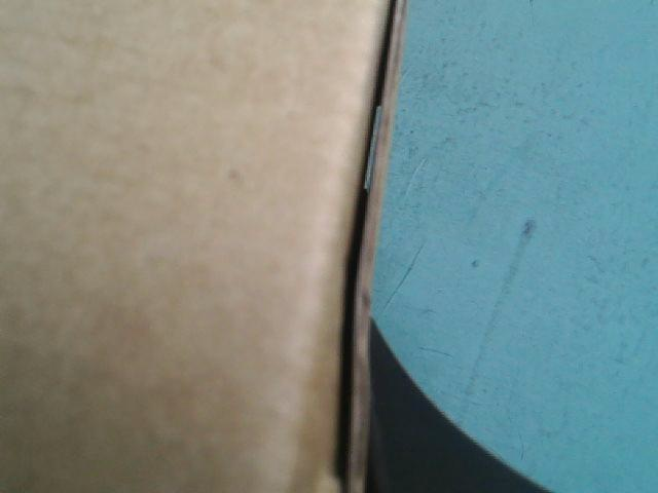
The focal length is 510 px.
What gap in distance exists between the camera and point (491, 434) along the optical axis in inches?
10.89

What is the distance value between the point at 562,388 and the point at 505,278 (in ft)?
0.217

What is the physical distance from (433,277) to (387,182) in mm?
62

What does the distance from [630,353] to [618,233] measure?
0.067 m

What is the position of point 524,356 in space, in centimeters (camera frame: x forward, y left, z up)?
(28.4, -10.9, -7.5)

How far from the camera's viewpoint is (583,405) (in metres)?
0.280

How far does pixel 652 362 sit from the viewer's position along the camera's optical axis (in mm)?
284

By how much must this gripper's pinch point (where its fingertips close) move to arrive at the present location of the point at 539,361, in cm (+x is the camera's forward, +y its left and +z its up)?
(16.1, -11.6, -4.5)

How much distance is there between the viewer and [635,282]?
29.1 centimetres

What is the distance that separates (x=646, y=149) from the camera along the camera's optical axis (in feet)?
0.999

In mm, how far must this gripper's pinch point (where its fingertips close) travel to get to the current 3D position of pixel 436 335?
176

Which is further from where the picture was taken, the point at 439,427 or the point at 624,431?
the point at 624,431

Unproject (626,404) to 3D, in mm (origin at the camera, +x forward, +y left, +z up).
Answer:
(280, -163, -100)

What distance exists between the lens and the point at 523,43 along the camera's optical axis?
31.5 centimetres

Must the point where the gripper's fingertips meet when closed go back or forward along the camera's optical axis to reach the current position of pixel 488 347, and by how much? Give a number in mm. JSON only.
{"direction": "forward", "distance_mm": 162}

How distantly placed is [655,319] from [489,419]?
11.0 cm

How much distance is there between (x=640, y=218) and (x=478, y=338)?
118mm

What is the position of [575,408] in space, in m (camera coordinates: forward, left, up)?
(0.279, -0.135, -0.101)

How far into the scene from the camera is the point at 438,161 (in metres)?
0.302

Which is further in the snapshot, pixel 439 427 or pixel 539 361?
pixel 539 361

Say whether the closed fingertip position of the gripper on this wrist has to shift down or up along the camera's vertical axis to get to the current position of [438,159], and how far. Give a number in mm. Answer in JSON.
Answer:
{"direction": "up", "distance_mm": 70}

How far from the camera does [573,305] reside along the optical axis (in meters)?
0.289

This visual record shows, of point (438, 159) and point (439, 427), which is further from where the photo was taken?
point (438, 159)

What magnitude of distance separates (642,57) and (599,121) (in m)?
0.052

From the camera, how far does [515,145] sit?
0.304 m
